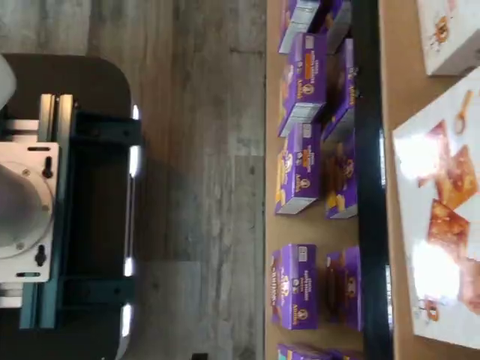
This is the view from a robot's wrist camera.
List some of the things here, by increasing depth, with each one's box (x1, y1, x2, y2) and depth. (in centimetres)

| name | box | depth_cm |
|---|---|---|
| white cardboard box | [393, 68, 480, 349] | 26.8 |
| white cardboard box | [417, 0, 480, 75] | 31.3 |
| purple snack box | [280, 244, 318, 330] | 75.8 |
| purple snack box | [275, 124, 321, 214] | 80.1 |
| purple snack box | [326, 246, 363, 331] | 83.7 |
| purple snack box | [278, 34, 326, 137] | 83.7 |
| purple snack box | [322, 38, 356, 147] | 88.0 |
| purple snack box | [326, 133, 358, 219] | 88.3 |
| purple snack box | [270, 250, 280, 323] | 90.3 |
| purple snack box | [278, 0, 320, 54] | 92.1 |
| purple snack box | [320, 0, 352, 54] | 95.3 |

